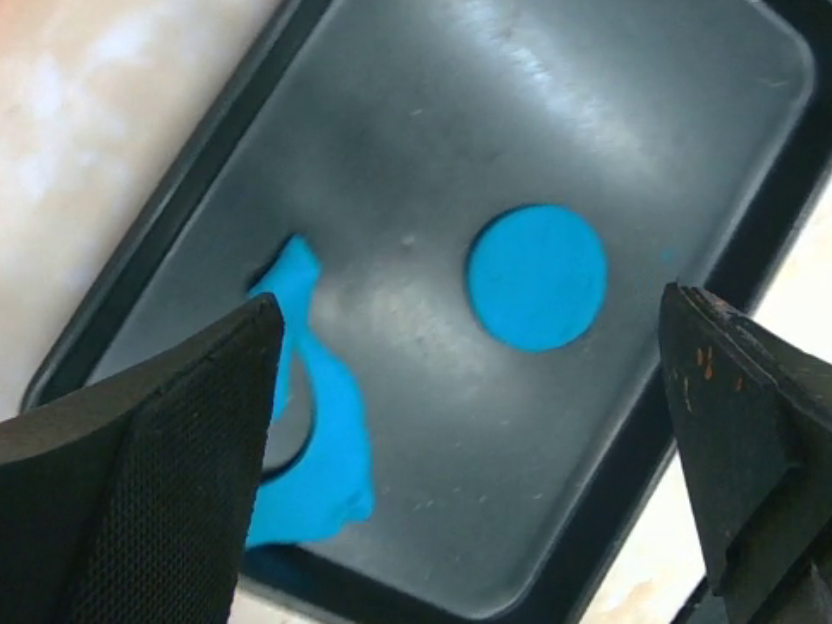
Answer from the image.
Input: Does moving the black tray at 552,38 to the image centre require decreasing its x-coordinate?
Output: yes
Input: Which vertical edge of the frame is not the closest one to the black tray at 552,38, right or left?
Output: left
